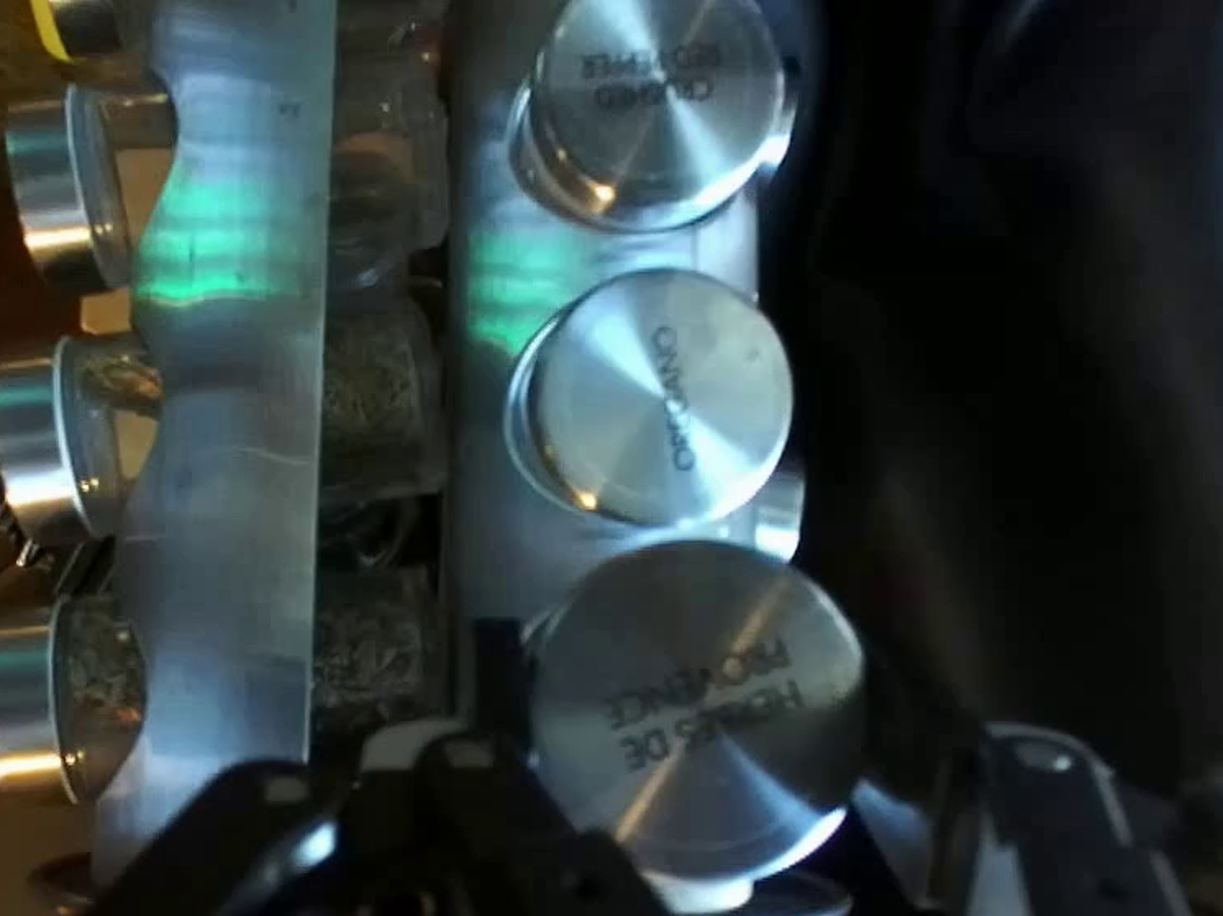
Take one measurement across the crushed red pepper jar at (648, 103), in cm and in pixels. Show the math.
Real size ≈ 4.8 cm
Opposite edges: (522, 103), (784, 103)
Size in the image = 784 − 522 = 262 px
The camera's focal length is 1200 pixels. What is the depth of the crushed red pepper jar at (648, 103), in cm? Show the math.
Distance = focal length × real size / size in the image = 1200 × 4.8 / 262 = 22.0 cm
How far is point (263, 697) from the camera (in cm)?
22.9
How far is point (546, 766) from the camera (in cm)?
15.5
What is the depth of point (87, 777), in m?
0.24
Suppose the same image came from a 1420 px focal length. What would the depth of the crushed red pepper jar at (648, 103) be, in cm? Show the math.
Distance = focal length × real size / size in the image = 1420 × 4.8 / 262 = 26.0 cm
